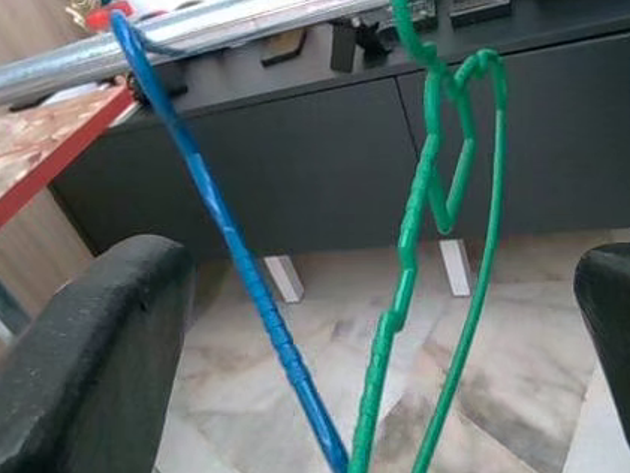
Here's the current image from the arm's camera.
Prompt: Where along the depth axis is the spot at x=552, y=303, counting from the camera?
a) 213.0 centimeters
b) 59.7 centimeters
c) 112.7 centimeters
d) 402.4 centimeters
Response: c

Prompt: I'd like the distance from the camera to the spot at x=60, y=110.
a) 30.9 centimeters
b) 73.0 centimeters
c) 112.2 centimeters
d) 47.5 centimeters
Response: b

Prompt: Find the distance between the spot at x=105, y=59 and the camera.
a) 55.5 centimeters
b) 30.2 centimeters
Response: b

